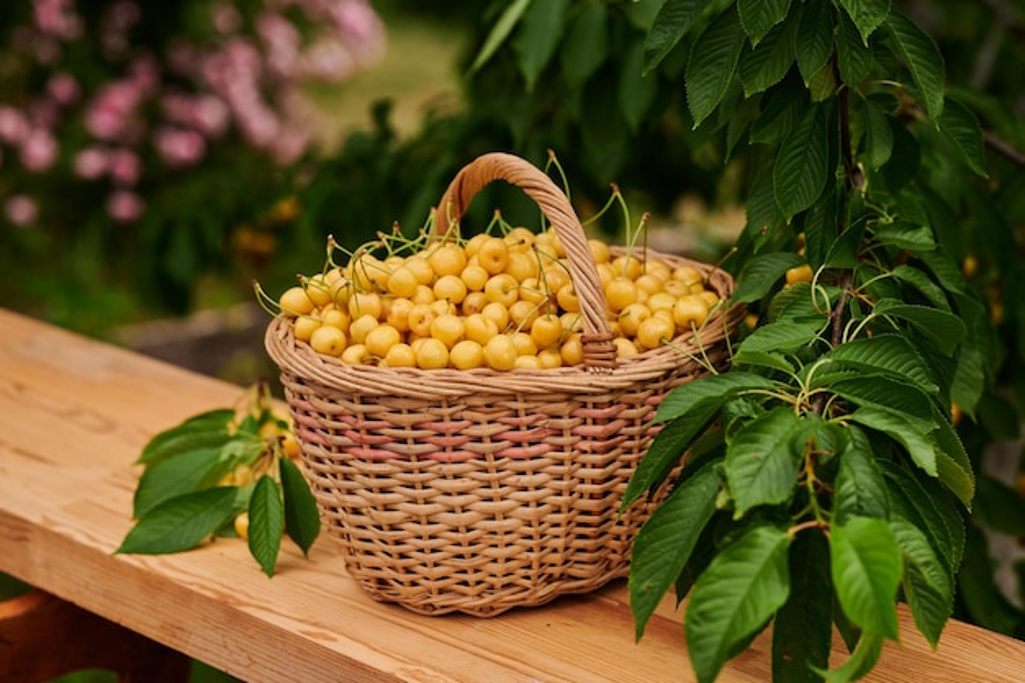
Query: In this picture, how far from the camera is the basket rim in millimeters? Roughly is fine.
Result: 1152
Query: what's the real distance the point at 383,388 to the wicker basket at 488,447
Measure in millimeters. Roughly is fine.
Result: 73
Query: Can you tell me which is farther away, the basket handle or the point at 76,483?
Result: point at 76,483
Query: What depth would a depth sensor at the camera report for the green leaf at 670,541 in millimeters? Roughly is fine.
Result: 1056
